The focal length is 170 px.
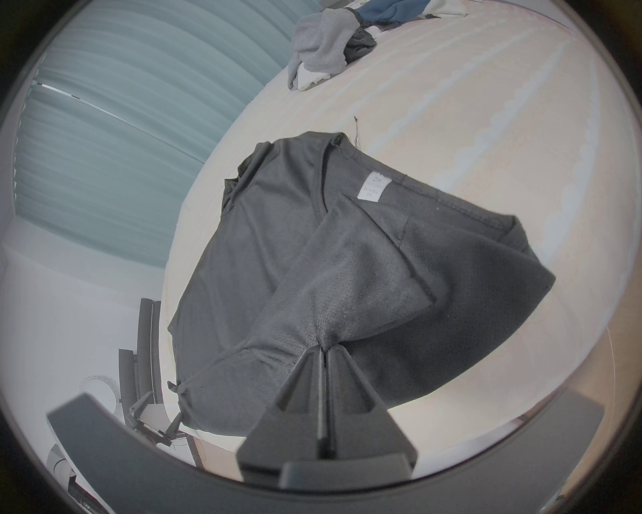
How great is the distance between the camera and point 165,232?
1.537 m

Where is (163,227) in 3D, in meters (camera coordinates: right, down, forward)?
(-1.731, -0.326, 1.482)

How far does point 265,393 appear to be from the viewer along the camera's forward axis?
0.432ft

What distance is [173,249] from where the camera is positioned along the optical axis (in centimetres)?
78.1

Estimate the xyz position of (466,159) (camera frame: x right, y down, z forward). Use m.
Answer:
(0.105, -0.070, 0.091)

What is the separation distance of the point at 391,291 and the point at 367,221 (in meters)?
0.048

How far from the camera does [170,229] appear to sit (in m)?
1.542

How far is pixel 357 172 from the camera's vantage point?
143 millimetres

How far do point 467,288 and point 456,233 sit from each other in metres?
0.032

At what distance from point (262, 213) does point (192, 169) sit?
1600mm

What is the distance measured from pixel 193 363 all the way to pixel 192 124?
1580mm

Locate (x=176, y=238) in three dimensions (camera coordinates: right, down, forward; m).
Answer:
(-0.782, -0.101, 0.769)

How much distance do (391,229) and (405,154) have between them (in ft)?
0.242

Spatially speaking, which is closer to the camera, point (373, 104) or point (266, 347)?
point (266, 347)

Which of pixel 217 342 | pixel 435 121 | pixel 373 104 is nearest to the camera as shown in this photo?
pixel 435 121

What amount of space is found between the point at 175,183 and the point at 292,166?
5.694ft

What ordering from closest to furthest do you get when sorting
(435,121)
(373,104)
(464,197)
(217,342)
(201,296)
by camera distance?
(464,197)
(435,121)
(373,104)
(217,342)
(201,296)

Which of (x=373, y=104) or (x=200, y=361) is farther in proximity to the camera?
(x=200, y=361)

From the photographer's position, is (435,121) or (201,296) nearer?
(435,121)

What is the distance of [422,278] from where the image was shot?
0.286 feet

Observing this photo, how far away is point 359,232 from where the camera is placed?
0.364 ft

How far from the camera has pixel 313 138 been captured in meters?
0.184

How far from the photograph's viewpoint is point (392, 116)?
0.140 m
